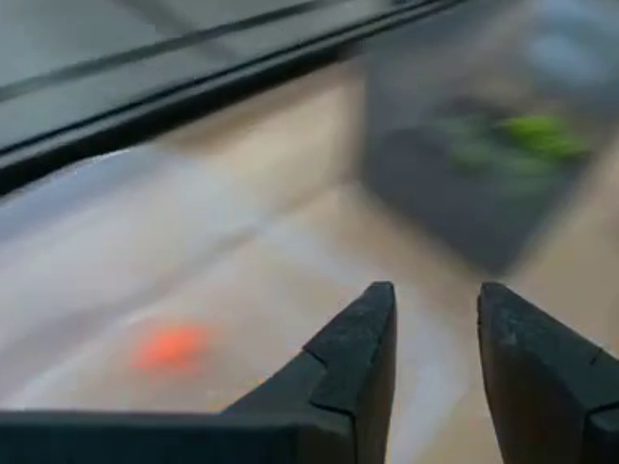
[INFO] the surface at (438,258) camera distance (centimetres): 29
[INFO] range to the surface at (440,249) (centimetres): 30
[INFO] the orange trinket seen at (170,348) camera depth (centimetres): 24
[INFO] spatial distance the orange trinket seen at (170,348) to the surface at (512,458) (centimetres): 18
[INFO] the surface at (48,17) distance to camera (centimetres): 217
